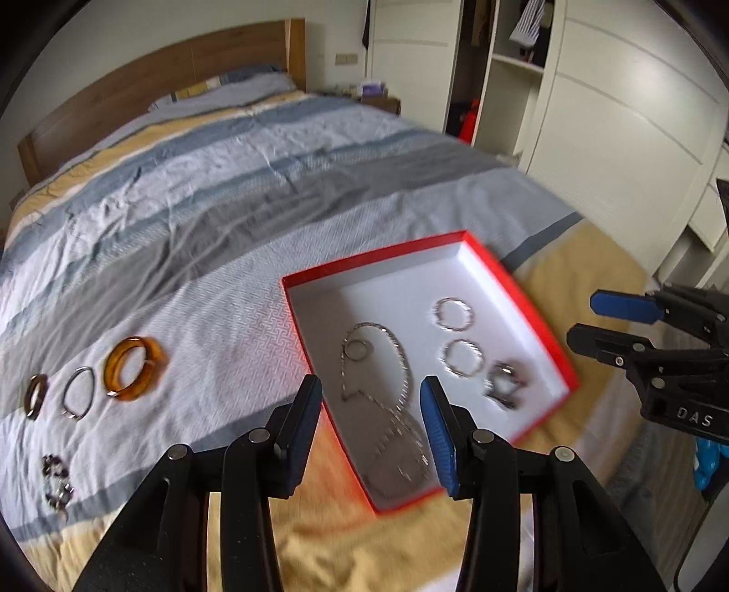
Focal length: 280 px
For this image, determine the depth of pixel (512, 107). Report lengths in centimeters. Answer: 116
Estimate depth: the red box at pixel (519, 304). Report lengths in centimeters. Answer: 25
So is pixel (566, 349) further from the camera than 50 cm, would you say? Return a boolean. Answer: false
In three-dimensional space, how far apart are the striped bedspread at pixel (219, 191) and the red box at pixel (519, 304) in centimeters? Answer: 49
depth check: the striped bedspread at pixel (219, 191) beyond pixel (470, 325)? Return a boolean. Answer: true
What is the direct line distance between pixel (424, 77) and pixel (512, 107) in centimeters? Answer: 54
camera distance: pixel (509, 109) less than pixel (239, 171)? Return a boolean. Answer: false
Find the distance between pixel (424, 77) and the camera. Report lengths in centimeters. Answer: 116
